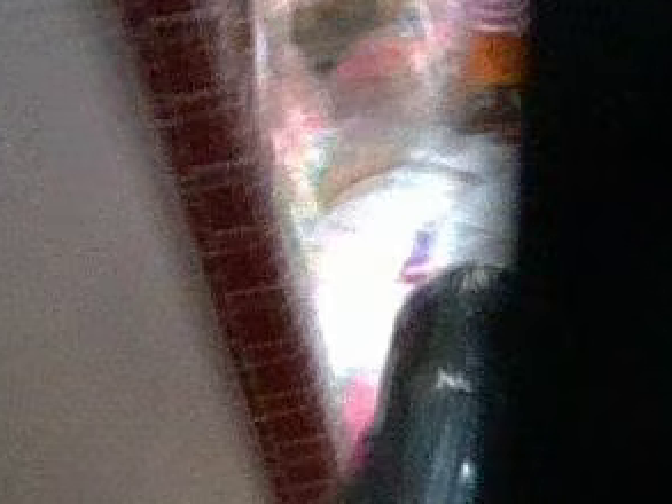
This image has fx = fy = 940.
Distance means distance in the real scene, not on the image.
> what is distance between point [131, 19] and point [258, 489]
Roughly 362 mm
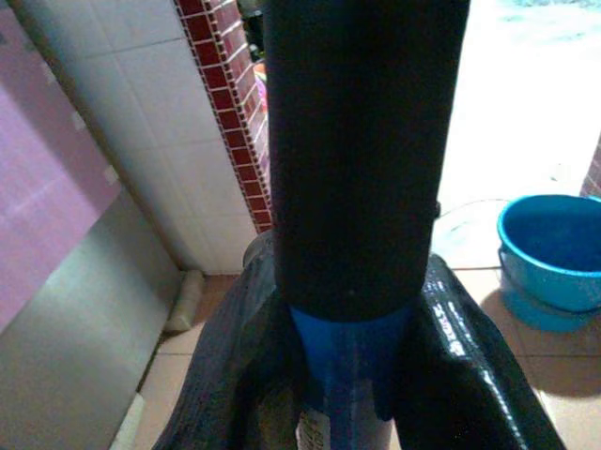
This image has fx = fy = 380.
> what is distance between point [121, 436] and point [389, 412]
Roughly 962 mm
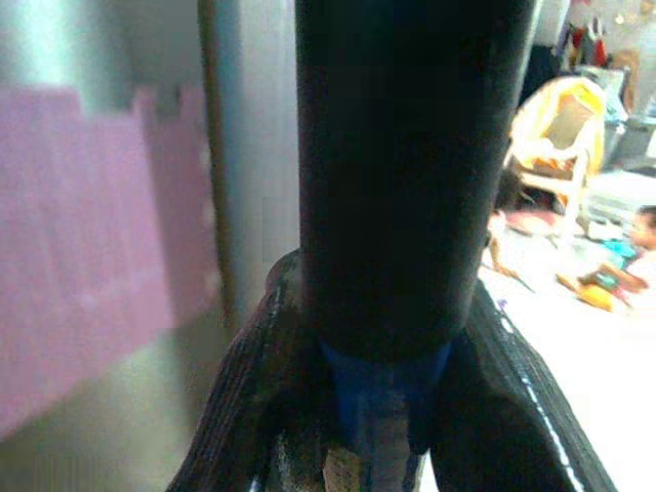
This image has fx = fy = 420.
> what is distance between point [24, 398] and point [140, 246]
Roughly 229 mm
